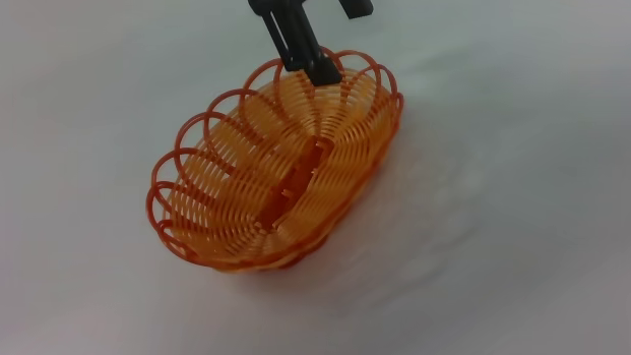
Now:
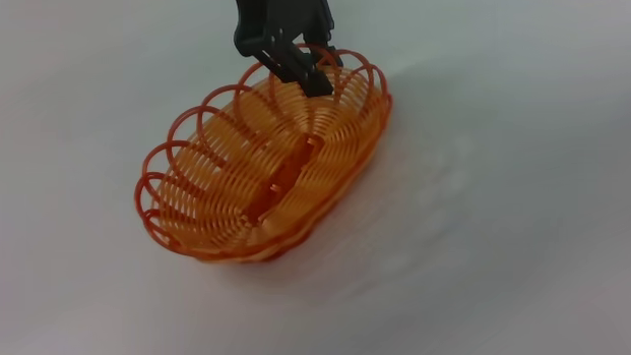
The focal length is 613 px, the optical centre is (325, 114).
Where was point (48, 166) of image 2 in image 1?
[55, 161]
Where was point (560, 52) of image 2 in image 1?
[571, 52]
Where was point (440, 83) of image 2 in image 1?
[449, 83]
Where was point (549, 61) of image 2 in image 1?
[559, 62]
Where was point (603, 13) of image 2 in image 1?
[614, 14]
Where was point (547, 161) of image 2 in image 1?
[556, 163]
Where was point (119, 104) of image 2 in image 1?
[126, 99]
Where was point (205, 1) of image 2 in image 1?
out of view
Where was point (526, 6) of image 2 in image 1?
[537, 5]
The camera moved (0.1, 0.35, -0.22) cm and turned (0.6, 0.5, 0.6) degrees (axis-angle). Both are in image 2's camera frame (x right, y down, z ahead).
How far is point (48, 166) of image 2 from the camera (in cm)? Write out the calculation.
Match in image 1: (55, 161)
Lens distortion: small
Without the rotation = (55, 161) rotated by (-0.6, -0.5, -0.6) degrees = (49, 171)
Parallax in y = 171 - 166 = 5 px, too small to triangulate
Depth ~ 44.9 cm
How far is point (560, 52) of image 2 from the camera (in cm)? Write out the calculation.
Match in image 1: (571, 52)
Lens distortion: small
Without the rotation = (571, 52) rotated by (-0.6, -0.5, -0.6) degrees = (564, 56)
Parallax in x = 564 - 560 = 4 px, too small to triangulate
Depth ~ 41.8 cm
